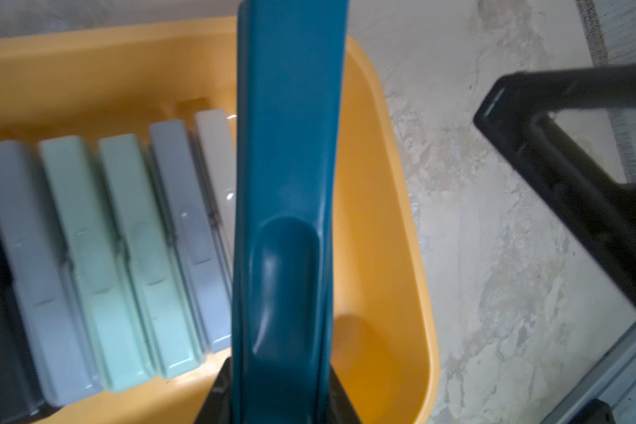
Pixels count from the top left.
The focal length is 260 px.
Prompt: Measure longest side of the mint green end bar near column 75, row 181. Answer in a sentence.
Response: Measured along its longest side, the mint green end bar near column 75, row 181 is about 13.5 centimeters.

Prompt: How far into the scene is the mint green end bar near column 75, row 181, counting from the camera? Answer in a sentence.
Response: The mint green end bar near column 75, row 181 sits 13.7 centimeters from the camera.

